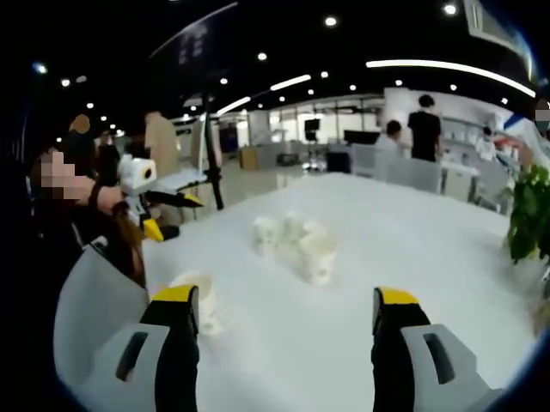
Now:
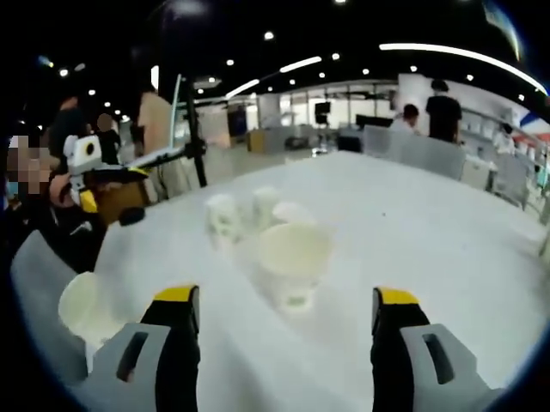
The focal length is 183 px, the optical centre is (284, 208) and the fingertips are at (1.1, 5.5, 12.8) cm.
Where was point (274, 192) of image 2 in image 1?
[299, 213]
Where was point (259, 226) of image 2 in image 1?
[290, 237]
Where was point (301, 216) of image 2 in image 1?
[318, 229]
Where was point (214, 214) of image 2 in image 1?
[261, 230]
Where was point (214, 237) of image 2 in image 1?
[259, 247]
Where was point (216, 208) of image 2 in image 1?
[263, 225]
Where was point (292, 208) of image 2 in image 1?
[315, 224]
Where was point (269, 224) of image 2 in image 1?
[299, 235]
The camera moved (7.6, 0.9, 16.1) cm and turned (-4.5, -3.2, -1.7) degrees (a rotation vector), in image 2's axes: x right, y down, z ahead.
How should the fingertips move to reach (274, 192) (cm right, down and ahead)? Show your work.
Match in image 1: (299, 213)
Lens distortion: small
Corrected for the turn = (299, 213) rotated by (4.5, 3.2, 1.7) degrees = (309, 199)
Shift in x = 309 - 274 = 35 px
Pixels from centre = 309 - 284 = 25 px
Depth = (focal length * move right - pixels from centre * move ahead) / shift = (183 * 7.6 - 25 * 16.1) / 35 = (1390.8 - 402.5) / 35 = 988.3 / 35 = 28.2 cm
Right of the camera = (x - centre x) * depth / focal length = (274 - 284) * 28.2 / 183 = -1.5 cm
Down from the camera = (y - centre y) * depth / focal length = (192 - 208) * 28.2 / 183 = -2.5 cm
From the fingertips = (right, down, depth) - fingertips = (-1.5, -2.5, 28.2) - (1.1, 5.5, 12.8) = (-2.6, -8.0, 15.4) cm
Between the fingers? no
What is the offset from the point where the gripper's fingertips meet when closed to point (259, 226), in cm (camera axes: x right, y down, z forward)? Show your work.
Match in image 1: (290, 237)
Lens distortion: small
Corrected for the turn = (290, 237) rotated by (4.5, 3.2, 1.7) degrees = (300, 223)
Shift in x = 300 - 259 = 41 px
Pixels from centre = 300 - 284 = 16 px
Depth = (focal length * move right - pixels from centre * move ahead) / shift = (183 * 7.6 - 16 * 16.1) / 41 = (1390.8 - 257.6) / 41 = 1133.2 / 41 = 27.6 cm
Right of the camera = (x - centre x) * depth / focal length = (259 - 284) * 27.6 / 183 = -3.8 cm
Down from the camera = (y - centre y) * depth / focal length = (226 - 208) * 27.6 / 183 = 2.7 cm
From the fingertips = (right, down, depth) - fingertips = (-3.8, 2.7, 27.6) - (1.1, 5.5, 12.8) = (-4.9, -2.8, 14.8) cm
Between the fingers? no
